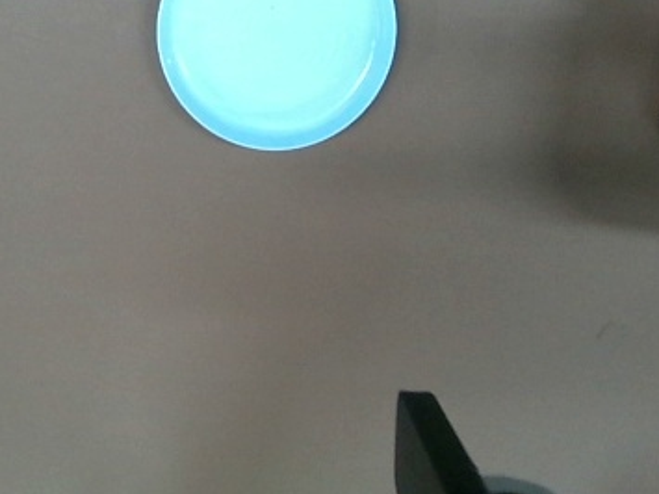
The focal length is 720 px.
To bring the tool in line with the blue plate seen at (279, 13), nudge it right.
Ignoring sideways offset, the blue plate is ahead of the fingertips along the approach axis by 41.5 centimeters.
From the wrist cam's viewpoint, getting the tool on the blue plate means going up.
